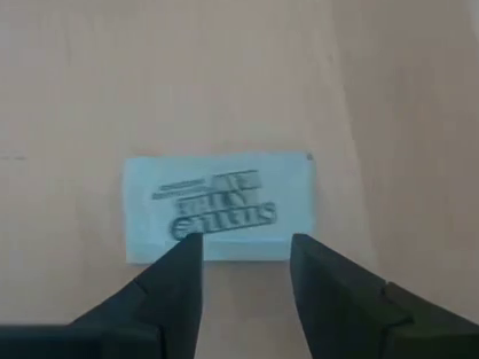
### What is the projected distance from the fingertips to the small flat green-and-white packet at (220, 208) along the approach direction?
1.5 cm

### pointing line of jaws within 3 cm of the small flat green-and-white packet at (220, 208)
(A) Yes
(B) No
A

